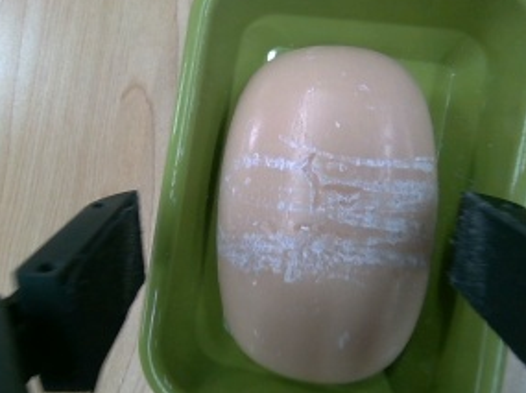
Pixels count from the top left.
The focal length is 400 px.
Not the length, the width: how wide is the peach-coloured oval soap bar (centimetres)? Digits only.
5.4

The peach-coloured oval soap bar: how long (centimetres)? Digits only.
8.7

From where this photo was taken, how far away is the green soap dish (centimetres)? Digits only.
10.8

Let me know the depth of the peach-coloured oval soap bar. (Unit: centimetres) Digits only.
9.7

